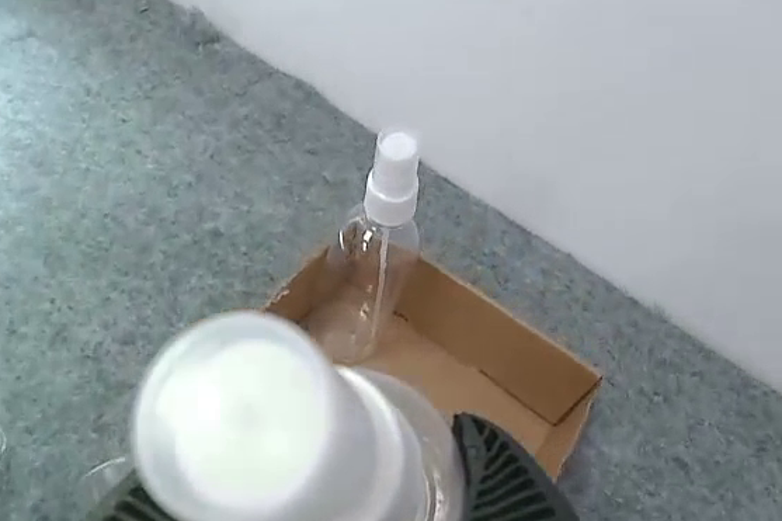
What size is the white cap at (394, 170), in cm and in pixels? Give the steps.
Real size ~ 4.2 cm
Endpoints: (386, 225), (401, 132)
Size in pixels = sqrt((401 - 386)**2 + (225 - 132)**2) = 94 px
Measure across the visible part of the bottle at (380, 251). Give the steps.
Real size ~ 4.0 cm
Endpoints: (338, 233), (413, 266)
Size in pixels = sqrt((413 - 338)**2 + (266 - 233)**2) = 82 px
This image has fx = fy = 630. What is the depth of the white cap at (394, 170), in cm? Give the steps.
Depth = focal length * real size / size in pixels = 630 * 4.2 / 94 = 28.1 cm
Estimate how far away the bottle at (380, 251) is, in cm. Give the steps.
Depth = focal length * real size / size in pixels = 630 * 4.0 / 82 = 30.7 cm
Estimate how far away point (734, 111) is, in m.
0.338
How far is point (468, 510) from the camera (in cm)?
10.1
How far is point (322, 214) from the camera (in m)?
0.429
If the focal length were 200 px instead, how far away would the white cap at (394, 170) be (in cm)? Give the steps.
Depth = focal length * real size / size in pixels = 200 * 4.2 / 94 = 8.9 cm
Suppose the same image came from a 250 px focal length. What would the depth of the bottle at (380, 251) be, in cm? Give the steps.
Depth = focal length * real size / size in pixels = 250 * 4.0 / 82 = 12.2 cm
